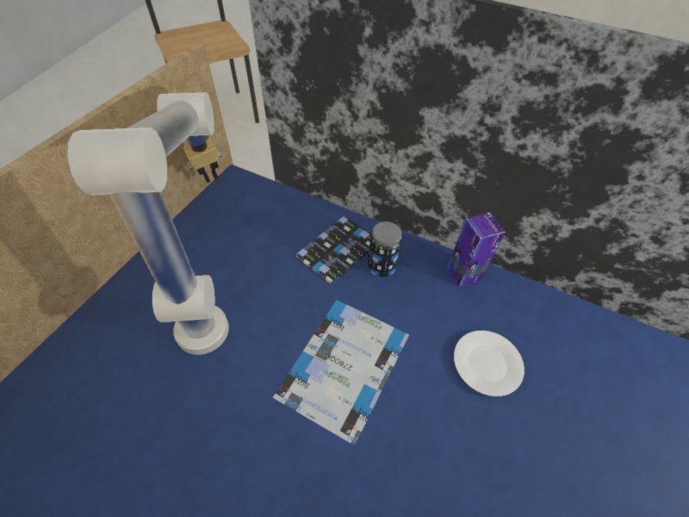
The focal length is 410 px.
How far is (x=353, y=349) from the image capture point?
1.006 metres

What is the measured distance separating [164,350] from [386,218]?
3.119 feet

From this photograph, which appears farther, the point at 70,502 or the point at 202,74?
the point at 202,74

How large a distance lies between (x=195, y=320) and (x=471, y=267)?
688mm

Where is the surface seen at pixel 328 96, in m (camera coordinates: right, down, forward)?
(-0.052, -0.526, 1.333)

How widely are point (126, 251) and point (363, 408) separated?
769 millimetres

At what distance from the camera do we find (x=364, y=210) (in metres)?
1.649

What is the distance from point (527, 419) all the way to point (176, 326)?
2.772 ft

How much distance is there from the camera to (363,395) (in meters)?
0.938

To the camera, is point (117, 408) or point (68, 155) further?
point (117, 408)

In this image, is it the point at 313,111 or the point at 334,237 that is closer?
the point at 334,237

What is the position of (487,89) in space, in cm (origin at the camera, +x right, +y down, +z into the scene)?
(37.6, -44.7, 108.0)

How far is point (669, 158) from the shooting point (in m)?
0.995

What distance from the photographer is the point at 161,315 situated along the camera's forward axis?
86.0 cm

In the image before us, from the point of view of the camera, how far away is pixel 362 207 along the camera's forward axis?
1.641m

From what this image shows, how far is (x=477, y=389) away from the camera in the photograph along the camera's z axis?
3.080 ft

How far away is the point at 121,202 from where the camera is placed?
0.645 metres
